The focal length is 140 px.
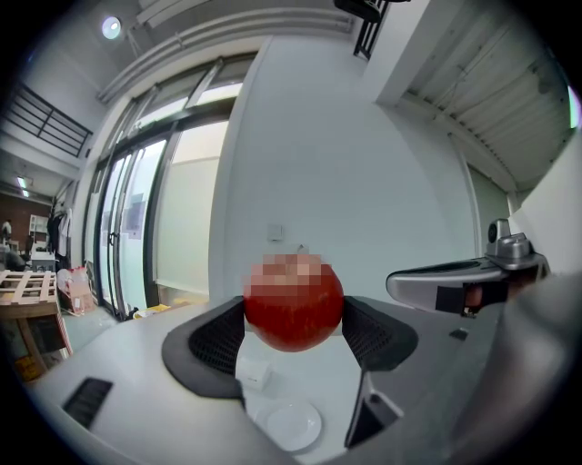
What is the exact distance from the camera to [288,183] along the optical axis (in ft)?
2.43

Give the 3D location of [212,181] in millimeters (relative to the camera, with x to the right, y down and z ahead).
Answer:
(-719, -440, 1076)

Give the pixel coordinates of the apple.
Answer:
(294,310)

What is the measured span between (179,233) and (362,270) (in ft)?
4.75

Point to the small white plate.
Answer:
(294, 425)

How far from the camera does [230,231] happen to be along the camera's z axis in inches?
27.80

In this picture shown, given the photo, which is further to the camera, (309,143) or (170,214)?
(170,214)

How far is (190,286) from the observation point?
98.2 cm

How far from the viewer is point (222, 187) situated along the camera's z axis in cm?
71.4

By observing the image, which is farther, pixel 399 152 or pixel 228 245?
pixel 399 152

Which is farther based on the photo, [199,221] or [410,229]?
[199,221]

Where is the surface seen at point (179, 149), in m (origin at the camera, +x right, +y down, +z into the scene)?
(-1.264, -0.905, 1.130)

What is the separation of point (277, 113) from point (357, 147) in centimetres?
60.8

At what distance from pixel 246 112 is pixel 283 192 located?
0.73m

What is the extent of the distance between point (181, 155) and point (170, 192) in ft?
1.42

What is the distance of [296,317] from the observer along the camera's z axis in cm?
8.6

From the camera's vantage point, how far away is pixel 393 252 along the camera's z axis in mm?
702

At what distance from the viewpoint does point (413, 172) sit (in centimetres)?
77.1

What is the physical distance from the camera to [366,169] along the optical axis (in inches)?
29.84
